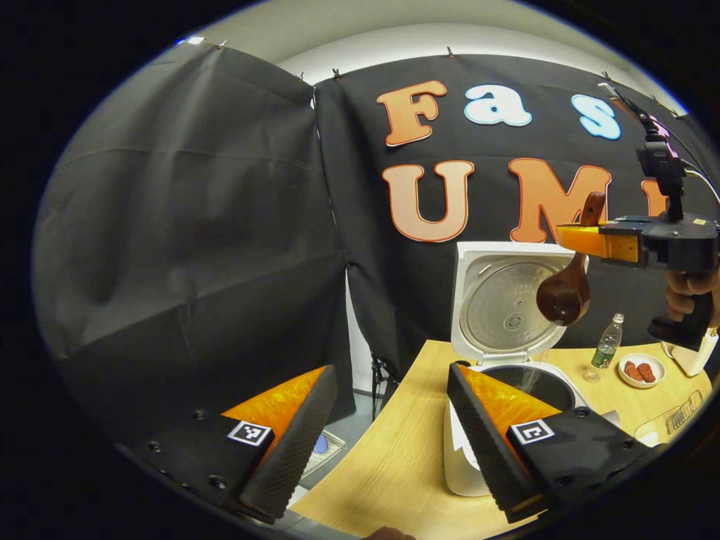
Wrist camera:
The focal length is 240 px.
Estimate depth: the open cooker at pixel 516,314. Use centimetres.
Approximately 34.3 cm
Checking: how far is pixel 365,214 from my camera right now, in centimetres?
Approximately 93.2 cm
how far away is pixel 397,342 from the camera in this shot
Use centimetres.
Approximately 107.3 cm
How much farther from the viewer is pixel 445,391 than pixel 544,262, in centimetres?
Approximately 22.3 cm
